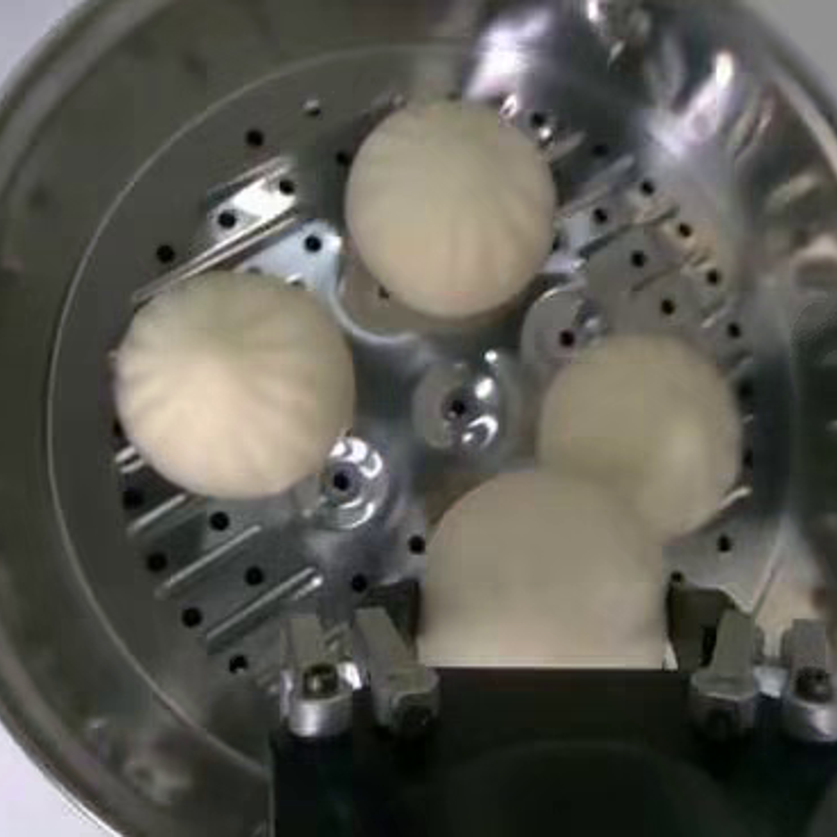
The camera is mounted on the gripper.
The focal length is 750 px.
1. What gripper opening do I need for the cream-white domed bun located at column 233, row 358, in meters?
0.073 meters
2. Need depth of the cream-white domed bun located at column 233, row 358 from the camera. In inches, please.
8.8 inches
